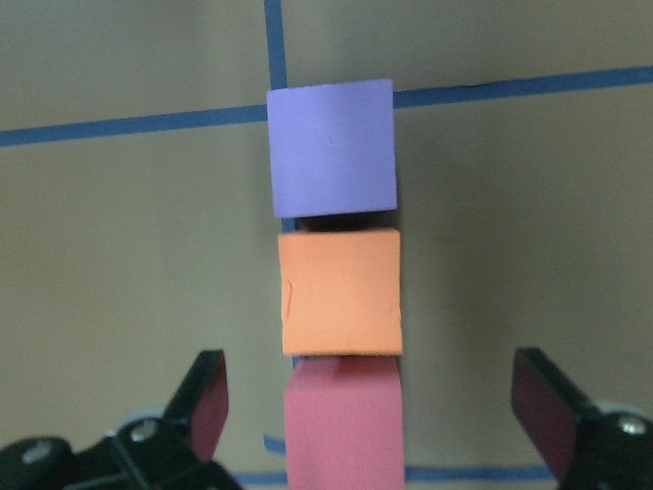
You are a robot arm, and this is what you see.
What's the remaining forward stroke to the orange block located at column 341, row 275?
0.056 metres

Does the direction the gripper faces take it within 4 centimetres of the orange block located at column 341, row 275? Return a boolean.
true

